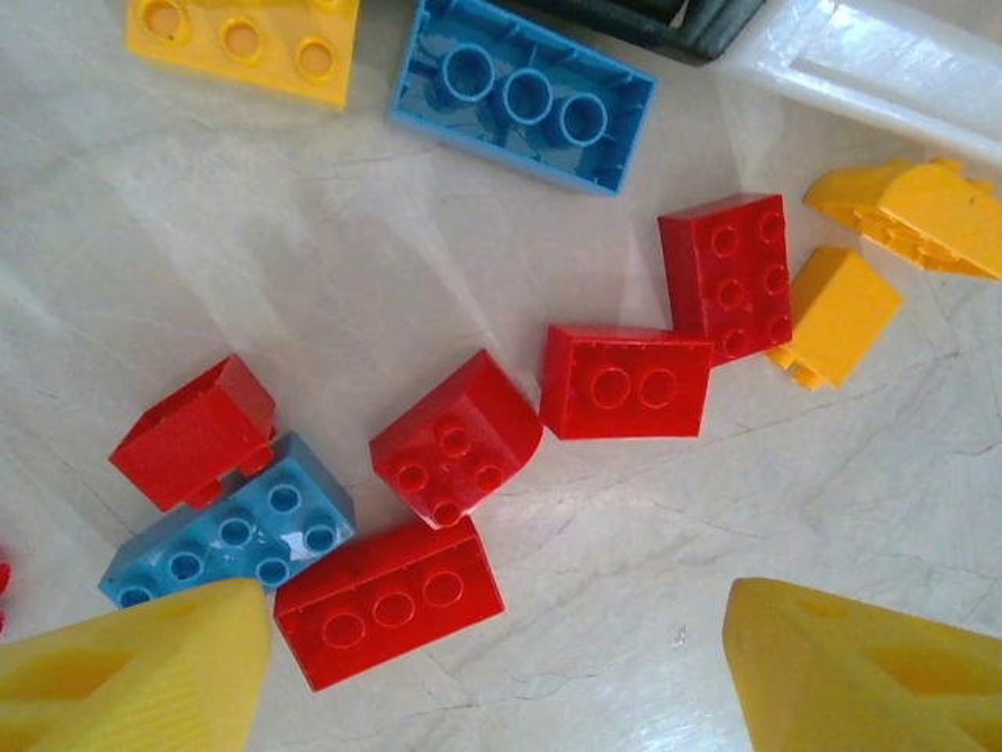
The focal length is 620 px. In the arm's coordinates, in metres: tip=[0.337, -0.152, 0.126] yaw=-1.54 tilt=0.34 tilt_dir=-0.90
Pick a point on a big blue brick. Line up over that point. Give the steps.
Big blue brick: at (525, 86)
Going straight down, the gripper lands at: (406, 423)
Error right in the image ≈ 0.032 m
Error up in the image ≈ 0.090 m
Image right, in the arm's axes = (cos(yaw), sin(yaw)) = (cos(-1.54), sin(-1.54)) = (0.031, -1.000)
Image up, in the arm's axes = (-sin(yaw), cos(yaw)) = (1.000, 0.031)
Move = error right × image right + error up × image up = 0.032 × (0.031, -1.000) + 0.090 × (1.000, 0.031) = (0.091, -0.029) m
Goal = tip + move = (0.337, -0.152) + (0.091, -0.029) = (0.428, -0.181) m
Distance to move = √(0.091² + (-0.029)²) = 0.096 m
Lined up before the move (within 0.02 m)? 0.096 ≥ 0.02, so no
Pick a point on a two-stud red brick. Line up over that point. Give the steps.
Two-stud red brick: at (623, 381)
Going straight down, the gripper lands at: (406, 423)
Error right in the image ≈ 0.064 m
Error up in the image ≈ 0.010 m
Image right, in the arm's axes = (cos(yaw), sin(yaw)) = (cos(-1.54), sin(-1.54)) = (0.031, -1.000)
Image up, in the arm's axes = (-sin(yaw), cos(yaw)) = (1.000, 0.031)
Move = error right × image right + error up × image up = 0.064 × (0.031, -1.000) + 0.010 × (1.000, 0.031) = (0.012, -0.064) m
Goal = tip + move = (0.337, -0.152) + (0.012, -0.064) = (0.349, -0.216) m
Distance to move = √(0.012² + (-0.064)²) = 0.065 m
Lined up before the move (within 0.02 m)? 0.065 ≥ 0.02, so no
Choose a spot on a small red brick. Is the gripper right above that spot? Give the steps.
Small red brick: at (196, 431)
Going straight down, the gripper lands at: (406, 423)
Error right in the image ≈ -0.054 m
Error up in the image ≈ 0.008 m
Image right, in the arm's axes = (cos(yaw), sin(yaw)) = (cos(-1.54), sin(-1.54)) = (0.031, -1.000)
Image up, in the arm's axes = (-sin(yaw), cos(yaw)) = (1.000, 0.031)
Move = error right × image right + error up × image up = -0.054 × (0.031, -1.000) + 0.008 × (1.000, 0.031) = (0.006, 0.054) m
Goal = tip + move = (0.337, -0.152) + (0.006, 0.054) = (0.343, -0.098) m
Distance to move = √(0.006² + 0.054²) = 0.054 m
Lined up (within 0.02 m)? 0.054 ≥ 0.02, so no
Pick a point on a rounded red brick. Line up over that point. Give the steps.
Rounded red brick: at (454, 439)
Going straight down, the gripper lands at: (406, 423)
Error right in the image ≈ 0.013 m
Error up in the image ≈ -0.004 m
Image right, in the arm's axes = (cos(yaw), sin(yaw)) = (cos(-1.54), sin(-1.54)) = (0.031, -1.000)
Image up, in the arm's axes = (-sin(yaw), cos(yaw)) = (1.000, 0.031)
Move = error right × image right + error up × image up = 0.013 × (0.031, -1.000) + (-0.004) × (1.000, 0.031) = (-0.004, -0.013) m
Goal = tip + move = (0.337, -0.152) + (-0.004, -0.013) = (0.333, -0.165) m
Distance to move = √((-0.004)² + (-0.013)²) = 0.014 m
Lined up before the move (within 0.02 m)? 0.014 < 0.02, so yes
